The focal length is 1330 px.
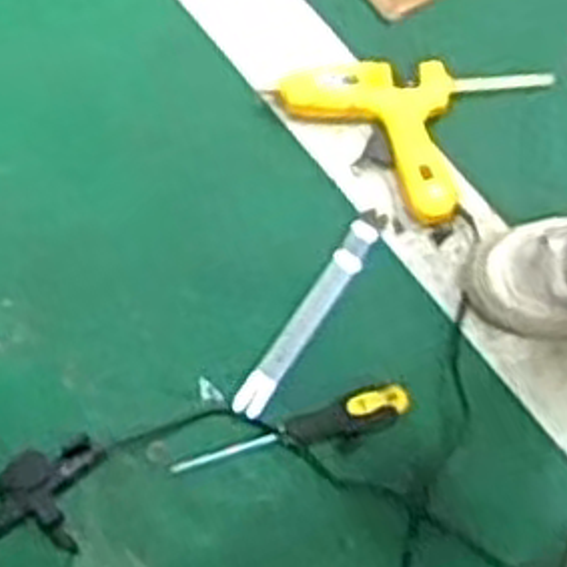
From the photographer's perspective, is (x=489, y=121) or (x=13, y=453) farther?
(x=489, y=121)

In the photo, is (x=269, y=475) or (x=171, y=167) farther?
(x=171, y=167)

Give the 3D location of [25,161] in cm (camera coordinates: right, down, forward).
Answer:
(-25.0, -11.8, 127.4)

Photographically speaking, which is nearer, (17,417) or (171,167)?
(17,417)

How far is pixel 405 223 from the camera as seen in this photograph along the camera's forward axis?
128.4 centimetres

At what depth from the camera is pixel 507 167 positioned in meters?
1.32

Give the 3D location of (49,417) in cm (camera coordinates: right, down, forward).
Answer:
(-20.3, 11.6, 115.1)

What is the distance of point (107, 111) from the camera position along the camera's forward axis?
1.31m

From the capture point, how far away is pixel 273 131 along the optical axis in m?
1.31

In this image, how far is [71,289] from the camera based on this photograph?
1.21 meters

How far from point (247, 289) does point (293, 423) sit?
137 mm

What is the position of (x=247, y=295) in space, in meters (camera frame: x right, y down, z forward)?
(-0.034, 0.011, 1.237)

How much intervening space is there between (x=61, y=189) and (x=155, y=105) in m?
0.13

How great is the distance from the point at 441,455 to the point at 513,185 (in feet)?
0.94

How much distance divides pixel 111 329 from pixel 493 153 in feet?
1.37

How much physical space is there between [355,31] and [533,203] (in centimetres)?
24.1

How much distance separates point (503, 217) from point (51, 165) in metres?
0.44

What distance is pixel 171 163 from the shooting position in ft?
4.23

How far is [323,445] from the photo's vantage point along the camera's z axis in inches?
46.23

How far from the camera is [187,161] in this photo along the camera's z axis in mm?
1294

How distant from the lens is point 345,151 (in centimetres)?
129.7
